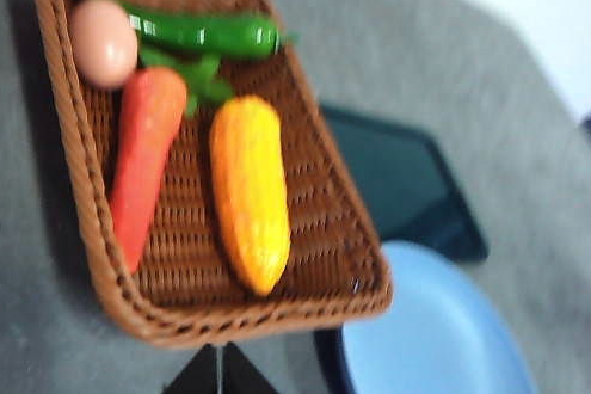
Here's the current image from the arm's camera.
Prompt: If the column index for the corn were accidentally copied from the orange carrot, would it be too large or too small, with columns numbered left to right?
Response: too small

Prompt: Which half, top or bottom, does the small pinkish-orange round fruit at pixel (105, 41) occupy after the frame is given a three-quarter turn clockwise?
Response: bottom

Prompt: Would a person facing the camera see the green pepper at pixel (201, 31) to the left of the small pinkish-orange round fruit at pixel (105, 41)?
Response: yes

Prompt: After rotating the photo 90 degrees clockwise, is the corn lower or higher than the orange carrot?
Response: lower

